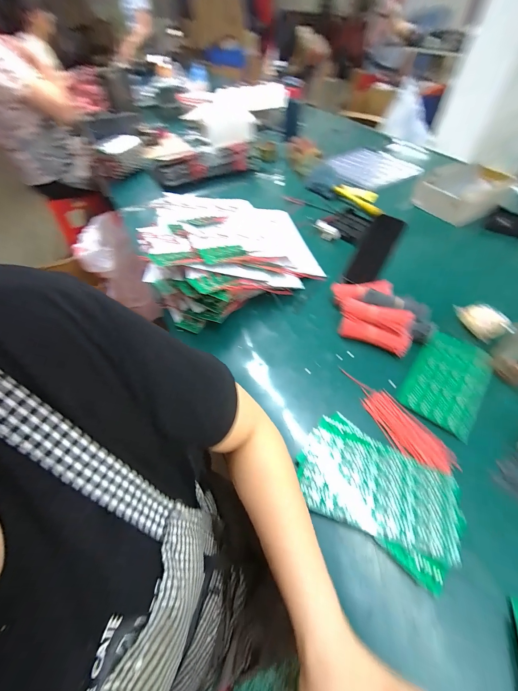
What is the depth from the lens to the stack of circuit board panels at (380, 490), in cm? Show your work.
Opposite edges: (302, 451), (464, 528)
True size parallel to the image plane: about 24.3 cm
Size in pixels = sqrt((464 - 302)^2 + (528 - 451)^2) = 179 px
Focal length: about 270 px
Depth = focal length * true size / size in pixels = 270 * 24.3 / 179 = 36.7 cm
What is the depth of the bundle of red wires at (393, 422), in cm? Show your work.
Opposite edges: (341, 371), (453, 471)
True size parallel to the image plane: about 23.7 cm
Size in pixels = sqrt((453 - 341)^2 + (471 - 371)^2) = 150 px
Depth = focal length * true size / size in pixels = 270 * 23.7 / 150 = 42.7 cm
